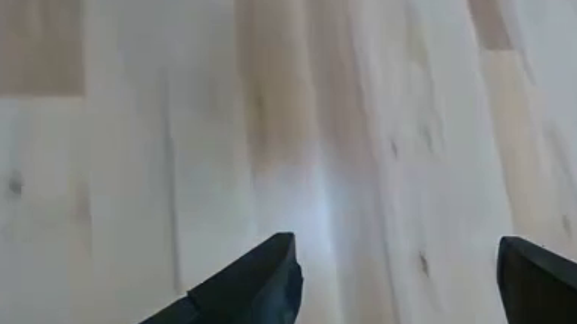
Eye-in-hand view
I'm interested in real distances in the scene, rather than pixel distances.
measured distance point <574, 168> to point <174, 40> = 11.6 inches
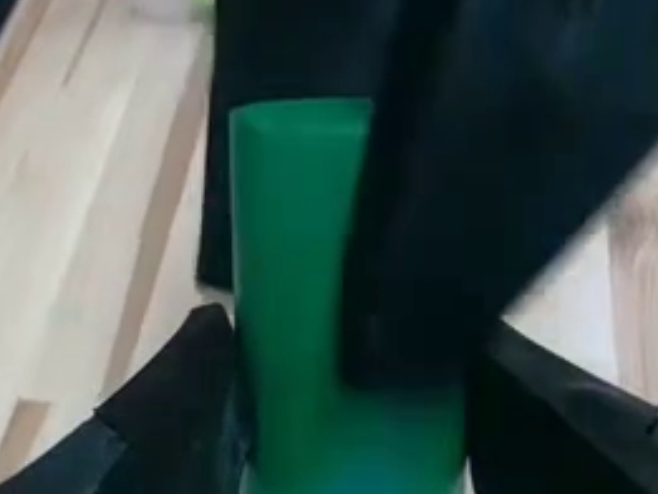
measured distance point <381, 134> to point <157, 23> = 15.2 inches
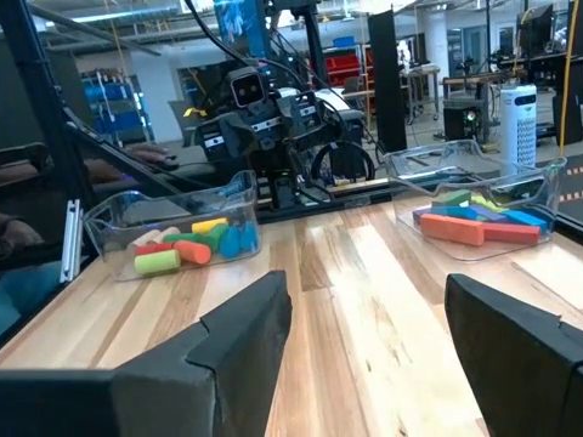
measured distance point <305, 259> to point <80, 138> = 17.4 inches
